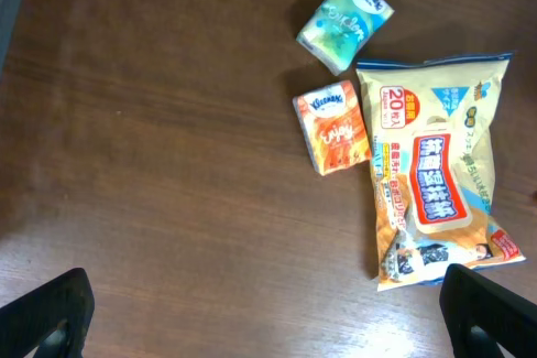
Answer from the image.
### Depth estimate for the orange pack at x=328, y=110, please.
31.1 centimeters

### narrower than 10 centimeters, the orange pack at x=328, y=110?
Yes

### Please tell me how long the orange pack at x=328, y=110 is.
7.5 centimeters

